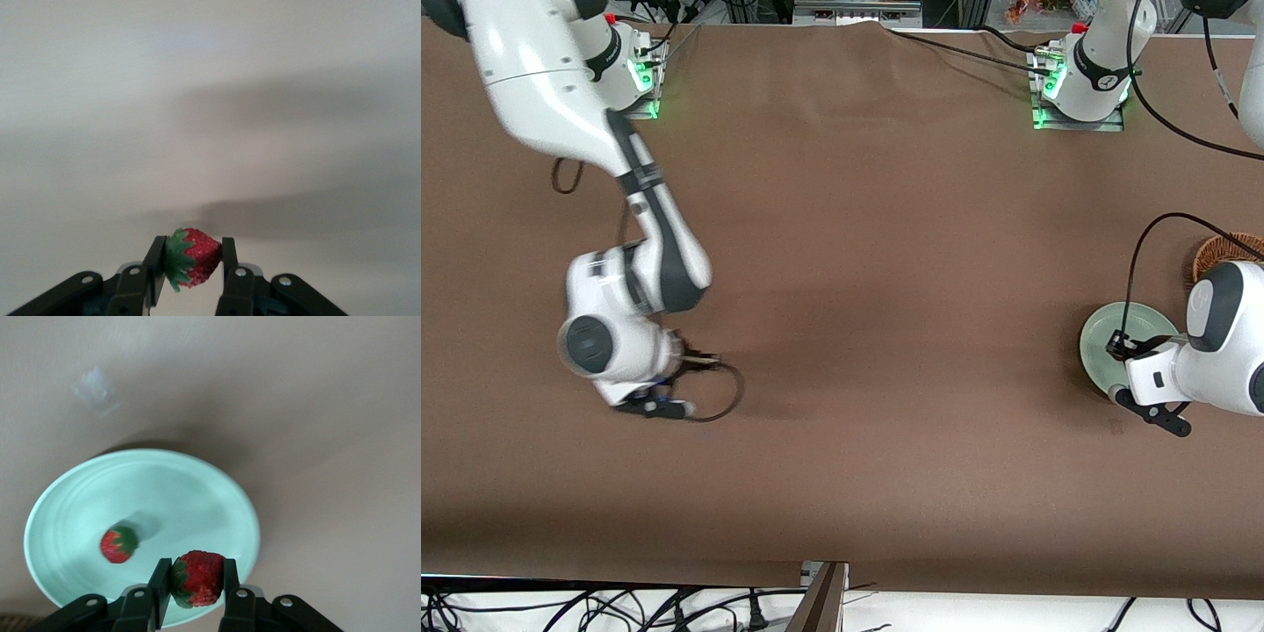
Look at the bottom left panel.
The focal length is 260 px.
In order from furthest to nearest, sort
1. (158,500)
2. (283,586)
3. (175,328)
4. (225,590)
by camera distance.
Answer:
(283,586) > (158,500) > (175,328) > (225,590)

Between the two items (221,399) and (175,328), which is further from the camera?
(221,399)

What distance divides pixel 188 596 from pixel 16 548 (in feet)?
0.636

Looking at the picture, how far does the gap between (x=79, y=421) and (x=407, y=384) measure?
11.30 inches

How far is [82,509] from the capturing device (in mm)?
224

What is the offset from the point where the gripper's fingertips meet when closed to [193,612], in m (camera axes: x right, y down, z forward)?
(-0.011, 0.086, 0.111)

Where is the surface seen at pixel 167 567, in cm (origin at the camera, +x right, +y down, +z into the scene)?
(-2.6, 5.3, 14.8)

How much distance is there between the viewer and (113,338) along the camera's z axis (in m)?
0.182

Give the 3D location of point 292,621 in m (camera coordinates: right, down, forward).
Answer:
(0.031, 0.055, 0.097)

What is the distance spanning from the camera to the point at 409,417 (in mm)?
245

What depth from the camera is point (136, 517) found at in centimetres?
23.7

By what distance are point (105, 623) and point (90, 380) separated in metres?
0.165

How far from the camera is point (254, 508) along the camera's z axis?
0.260 meters

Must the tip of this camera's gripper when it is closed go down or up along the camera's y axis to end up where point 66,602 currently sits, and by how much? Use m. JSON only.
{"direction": "down", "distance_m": 0.055}

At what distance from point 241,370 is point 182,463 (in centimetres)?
8.9

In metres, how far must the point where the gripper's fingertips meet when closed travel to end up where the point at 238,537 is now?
0.094

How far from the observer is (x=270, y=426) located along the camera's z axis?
0.745 feet

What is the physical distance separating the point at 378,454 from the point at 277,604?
0.219 metres

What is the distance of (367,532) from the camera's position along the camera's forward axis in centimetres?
29.7

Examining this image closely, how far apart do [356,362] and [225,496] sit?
0.528ft

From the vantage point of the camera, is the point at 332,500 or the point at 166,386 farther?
the point at 332,500

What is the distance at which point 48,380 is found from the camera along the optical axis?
7.34 inches

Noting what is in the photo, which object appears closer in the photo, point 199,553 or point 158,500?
point 199,553

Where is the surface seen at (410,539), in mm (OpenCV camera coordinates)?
(245, 78, 313)

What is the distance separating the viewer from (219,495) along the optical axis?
233mm

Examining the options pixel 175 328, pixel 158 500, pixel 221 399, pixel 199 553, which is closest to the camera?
pixel 199 553

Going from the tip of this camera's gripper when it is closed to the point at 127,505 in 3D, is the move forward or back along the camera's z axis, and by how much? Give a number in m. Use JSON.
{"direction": "forward", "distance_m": 0.067}
